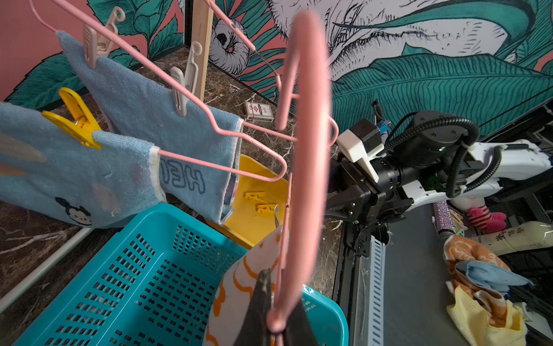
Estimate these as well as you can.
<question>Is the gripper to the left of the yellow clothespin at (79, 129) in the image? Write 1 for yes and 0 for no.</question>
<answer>0</answer>
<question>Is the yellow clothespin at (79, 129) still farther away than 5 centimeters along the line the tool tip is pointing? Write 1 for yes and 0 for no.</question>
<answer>1</answer>
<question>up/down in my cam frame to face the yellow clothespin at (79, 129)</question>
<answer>up</answer>
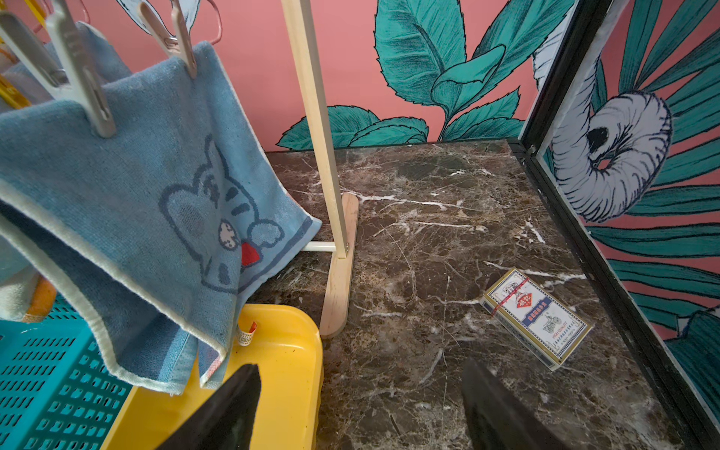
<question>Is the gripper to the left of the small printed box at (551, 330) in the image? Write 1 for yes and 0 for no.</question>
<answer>1</answer>
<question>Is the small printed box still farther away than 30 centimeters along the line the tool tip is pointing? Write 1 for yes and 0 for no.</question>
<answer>0</answer>
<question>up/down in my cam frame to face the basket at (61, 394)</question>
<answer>down</answer>
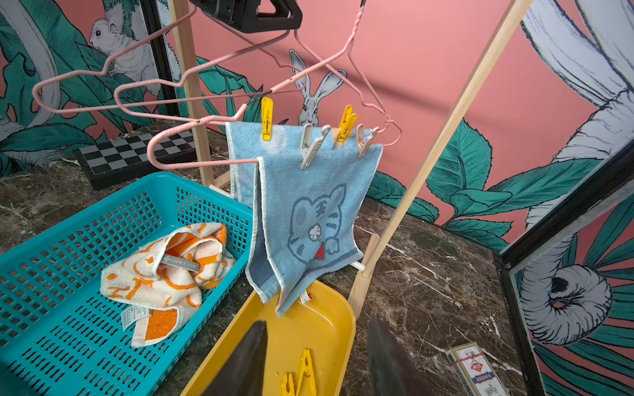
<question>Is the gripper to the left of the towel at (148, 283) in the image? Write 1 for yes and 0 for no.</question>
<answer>0</answer>
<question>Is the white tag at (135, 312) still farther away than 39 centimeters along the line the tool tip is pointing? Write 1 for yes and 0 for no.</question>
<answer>0</answer>
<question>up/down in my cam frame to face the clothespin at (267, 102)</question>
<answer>up</answer>
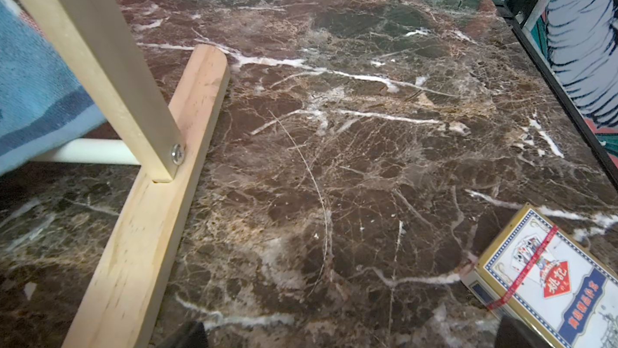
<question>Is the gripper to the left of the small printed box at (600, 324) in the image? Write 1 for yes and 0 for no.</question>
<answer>1</answer>
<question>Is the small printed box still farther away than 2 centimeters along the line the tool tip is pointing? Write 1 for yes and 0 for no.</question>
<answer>1</answer>
